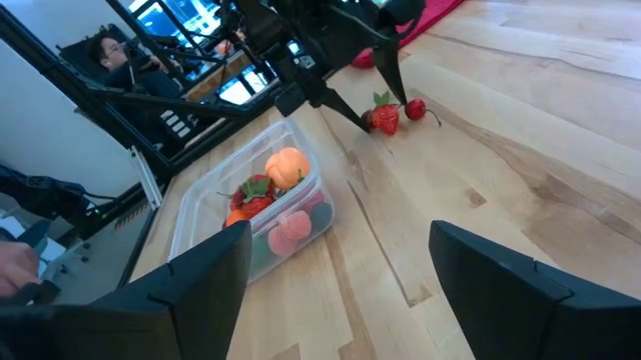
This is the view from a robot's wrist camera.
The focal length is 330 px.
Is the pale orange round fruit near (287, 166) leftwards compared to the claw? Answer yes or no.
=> yes
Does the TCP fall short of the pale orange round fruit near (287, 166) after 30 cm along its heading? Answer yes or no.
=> no
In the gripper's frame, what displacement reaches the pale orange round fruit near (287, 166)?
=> left 4.8 cm; down 6.1 cm; forward 25.6 cm
